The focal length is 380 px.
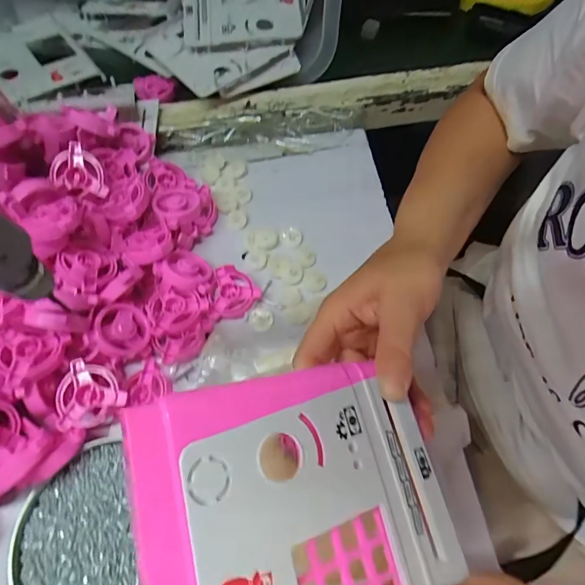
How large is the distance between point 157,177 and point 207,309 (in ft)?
0.577

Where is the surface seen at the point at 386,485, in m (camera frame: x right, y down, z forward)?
(0.049, 0.101, 0.202)

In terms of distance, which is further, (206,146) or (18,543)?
(206,146)

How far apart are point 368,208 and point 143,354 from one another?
0.286 m

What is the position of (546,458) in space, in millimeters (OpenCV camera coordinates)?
(219, 142, 330)

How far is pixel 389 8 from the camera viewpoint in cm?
57.9

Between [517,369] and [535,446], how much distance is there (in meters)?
0.092

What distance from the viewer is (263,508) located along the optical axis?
0.545ft

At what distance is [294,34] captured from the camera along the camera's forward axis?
1.819 ft

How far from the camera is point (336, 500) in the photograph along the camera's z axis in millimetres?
184

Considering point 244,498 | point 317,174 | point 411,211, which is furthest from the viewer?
point 317,174

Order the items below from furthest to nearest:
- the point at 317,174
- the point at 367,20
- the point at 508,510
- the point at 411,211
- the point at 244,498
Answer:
the point at 367,20 → the point at 317,174 → the point at 508,510 → the point at 411,211 → the point at 244,498

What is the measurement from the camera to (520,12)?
1.841 ft

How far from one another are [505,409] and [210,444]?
0.309 meters

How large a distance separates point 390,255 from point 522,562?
0.341 metres

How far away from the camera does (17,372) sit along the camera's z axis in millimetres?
304

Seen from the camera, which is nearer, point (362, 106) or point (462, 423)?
point (462, 423)

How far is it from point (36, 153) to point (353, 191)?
0.339 m

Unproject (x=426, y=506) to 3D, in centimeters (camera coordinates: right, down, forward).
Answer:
(7.3, 11.7, 21.1)

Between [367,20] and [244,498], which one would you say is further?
[367,20]

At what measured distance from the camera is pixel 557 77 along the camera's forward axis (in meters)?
0.259

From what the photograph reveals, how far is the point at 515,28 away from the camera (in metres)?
0.565

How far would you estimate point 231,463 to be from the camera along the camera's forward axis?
0.167 m
